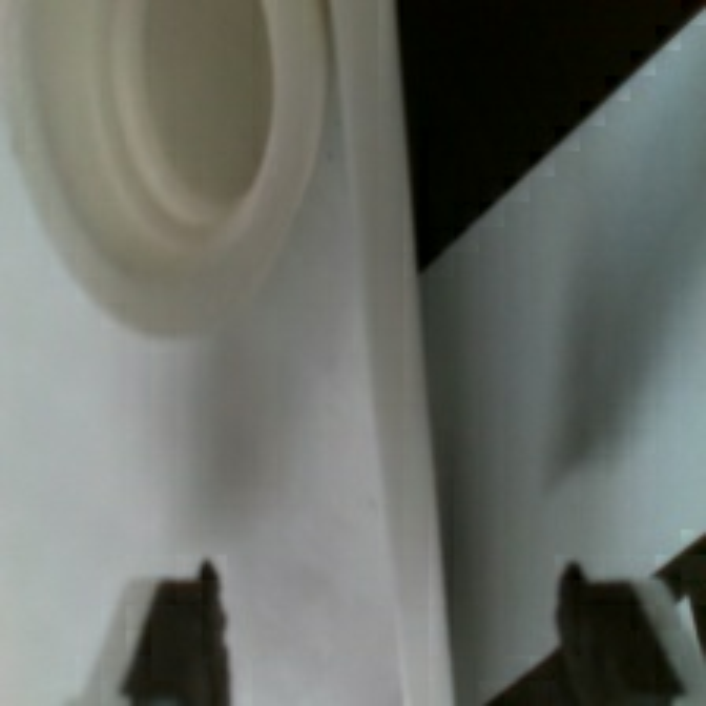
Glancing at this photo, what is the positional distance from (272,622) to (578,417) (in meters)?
0.062

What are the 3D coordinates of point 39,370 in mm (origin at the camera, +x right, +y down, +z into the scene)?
(-56, 2, 88)

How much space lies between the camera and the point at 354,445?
91 millimetres

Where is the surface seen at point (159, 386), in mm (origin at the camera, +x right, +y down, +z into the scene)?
(-35, 4, 89)

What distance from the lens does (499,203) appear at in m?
0.086

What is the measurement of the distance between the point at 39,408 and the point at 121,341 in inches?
0.67

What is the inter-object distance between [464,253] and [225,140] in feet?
0.138

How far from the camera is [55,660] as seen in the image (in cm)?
9.8

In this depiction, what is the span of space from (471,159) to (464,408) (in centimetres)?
2.6

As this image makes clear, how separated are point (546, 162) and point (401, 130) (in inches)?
0.99

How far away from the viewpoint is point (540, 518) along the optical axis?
96 millimetres

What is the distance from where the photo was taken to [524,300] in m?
0.089

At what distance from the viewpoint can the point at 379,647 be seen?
97 mm

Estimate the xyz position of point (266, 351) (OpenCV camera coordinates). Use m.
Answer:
(-0.016, 0.000, 0.088)

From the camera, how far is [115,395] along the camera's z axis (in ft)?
0.292

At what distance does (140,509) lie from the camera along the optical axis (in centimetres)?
9.3

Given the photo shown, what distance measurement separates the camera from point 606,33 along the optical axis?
3.23 inches

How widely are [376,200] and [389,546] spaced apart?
3.7 centimetres
